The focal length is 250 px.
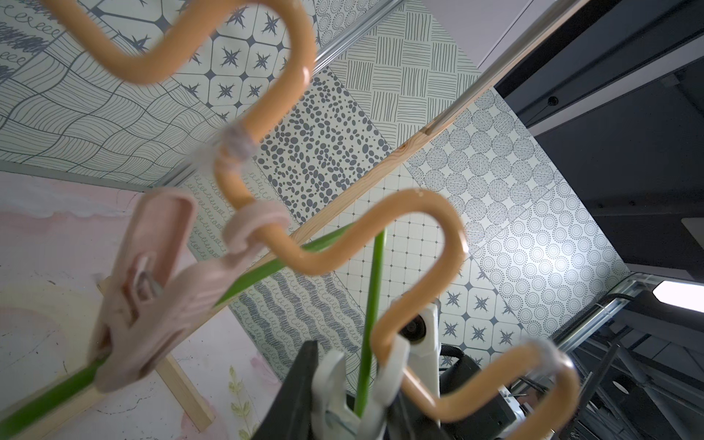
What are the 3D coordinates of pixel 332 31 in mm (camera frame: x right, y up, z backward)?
(-40, 473, -682)

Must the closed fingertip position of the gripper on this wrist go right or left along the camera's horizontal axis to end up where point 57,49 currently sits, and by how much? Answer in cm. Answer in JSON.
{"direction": "left", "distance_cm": 39.6}

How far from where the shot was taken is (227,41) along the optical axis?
49.9cm

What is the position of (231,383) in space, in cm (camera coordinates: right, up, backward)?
(-23.3, -32.1, -49.9)

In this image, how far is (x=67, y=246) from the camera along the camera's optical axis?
38.8 centimetres

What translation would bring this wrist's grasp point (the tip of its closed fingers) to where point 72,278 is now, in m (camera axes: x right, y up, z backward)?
(-0.409, -0.039, -0.271)

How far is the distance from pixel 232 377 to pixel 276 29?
714 mm

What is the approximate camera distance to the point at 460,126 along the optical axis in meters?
0.715

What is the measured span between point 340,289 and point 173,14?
652 millimetres

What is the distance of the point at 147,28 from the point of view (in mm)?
388

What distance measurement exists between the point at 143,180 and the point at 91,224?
0.803ft

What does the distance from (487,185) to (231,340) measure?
0.770 metres

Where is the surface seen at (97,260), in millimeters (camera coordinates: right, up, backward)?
(-421, -73, -416)

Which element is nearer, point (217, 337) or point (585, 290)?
point (217, 337)

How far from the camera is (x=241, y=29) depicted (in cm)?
49.9

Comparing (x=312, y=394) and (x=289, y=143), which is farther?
(x=289, y=143)

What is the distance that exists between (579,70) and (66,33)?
297.2 cm

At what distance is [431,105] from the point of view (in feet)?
2.369

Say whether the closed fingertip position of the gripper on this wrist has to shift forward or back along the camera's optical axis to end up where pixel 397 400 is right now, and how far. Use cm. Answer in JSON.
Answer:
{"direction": "back", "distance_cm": 2.7}

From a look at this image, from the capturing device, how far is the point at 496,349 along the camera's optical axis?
0.710m

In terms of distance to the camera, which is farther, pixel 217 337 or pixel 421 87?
pixel 421 87

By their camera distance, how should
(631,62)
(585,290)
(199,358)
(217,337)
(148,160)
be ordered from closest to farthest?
(199,358)
(217,337)
(148,160)
(585,290)
(631,62)

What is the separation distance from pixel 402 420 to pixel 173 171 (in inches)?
33.02

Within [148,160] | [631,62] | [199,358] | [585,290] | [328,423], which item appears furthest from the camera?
[631,62]

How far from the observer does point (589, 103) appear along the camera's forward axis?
154.2 centimetres

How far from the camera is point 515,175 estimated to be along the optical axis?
705mm

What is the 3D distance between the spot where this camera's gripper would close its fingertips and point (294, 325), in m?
0.687
